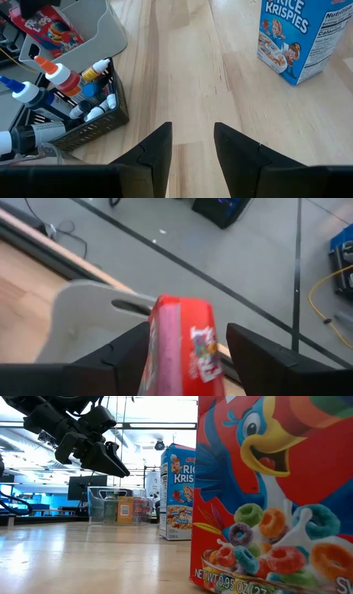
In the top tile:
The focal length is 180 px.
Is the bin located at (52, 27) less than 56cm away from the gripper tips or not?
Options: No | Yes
Yes

